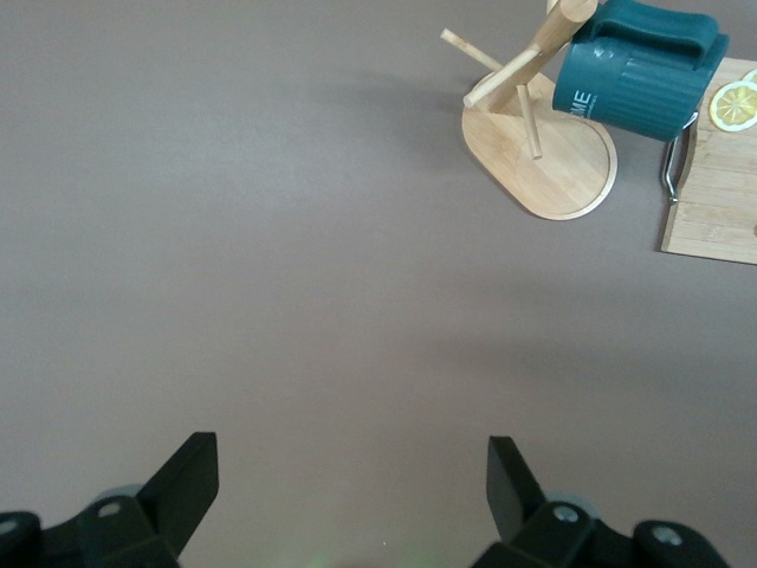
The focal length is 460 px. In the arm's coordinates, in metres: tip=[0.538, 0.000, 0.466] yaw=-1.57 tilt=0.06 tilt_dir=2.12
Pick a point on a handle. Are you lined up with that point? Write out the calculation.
Handle: at (647, 24)
Spot straight below the gripper: (393, 292)
Error right in the image ~ 0.181 m
Error up in the image ~ 0.215 m
Image right, in the arm's axes = (cos(yaw), sin(yaw)) = (cos(-1.57), sin(-1.57)) = (0.001, -1.000)
Image up, in the arm's axes = (-sin(yaw), cos(yaw)) = (1.000, 0.001)
Move = error right * image right + error up * image up = 0.181 * (0.001, -1.000) + 0.215 * (1.000, 0.001) = (0.215, -0.181) m
Target = tip + move = (0.538, 0.000) + (0.215, -0.181) = (0.753, -0.181) m
Distance to move = sqrt(0.215**2 + (-0.181)**2) = 0.281 m
Lined up (within 0.02 m)? 0.281 >= 0.02, so no
